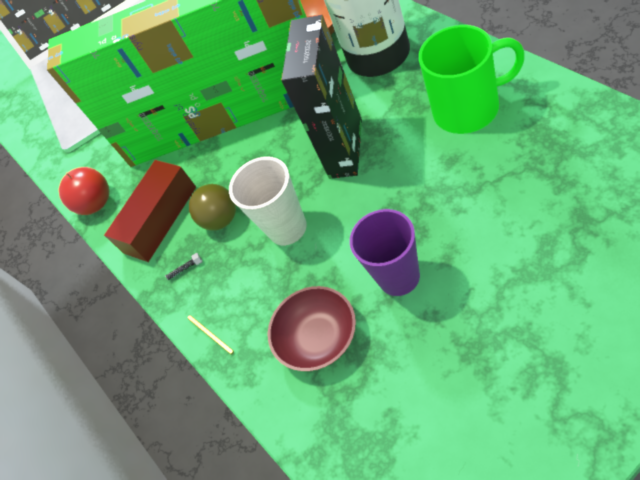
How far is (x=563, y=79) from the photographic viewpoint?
2.631 ft

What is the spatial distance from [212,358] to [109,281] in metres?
1.14

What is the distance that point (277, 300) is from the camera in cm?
76.0

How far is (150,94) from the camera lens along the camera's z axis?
2.796ft

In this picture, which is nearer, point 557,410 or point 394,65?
point 557,410

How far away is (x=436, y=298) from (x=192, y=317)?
278mm

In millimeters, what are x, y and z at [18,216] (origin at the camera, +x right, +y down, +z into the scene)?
(-905, -71, 2040)

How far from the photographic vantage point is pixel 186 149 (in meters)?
0.93

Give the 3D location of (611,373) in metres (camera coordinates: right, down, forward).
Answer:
(0.262, 0.120, 0.612)

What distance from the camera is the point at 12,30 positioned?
3.644ft

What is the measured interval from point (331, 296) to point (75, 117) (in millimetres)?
546

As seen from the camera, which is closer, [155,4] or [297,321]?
[297,321]

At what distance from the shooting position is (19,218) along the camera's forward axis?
2.03 meters

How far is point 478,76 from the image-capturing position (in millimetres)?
734

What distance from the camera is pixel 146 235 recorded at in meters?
0.83

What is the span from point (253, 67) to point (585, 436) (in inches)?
22.05

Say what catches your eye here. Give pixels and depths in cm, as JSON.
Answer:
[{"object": "block", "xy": [151, 210], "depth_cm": 83.0}, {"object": "mug", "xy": [471, 89], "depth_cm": 74.5}]

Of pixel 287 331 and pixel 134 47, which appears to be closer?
pixel 287 331
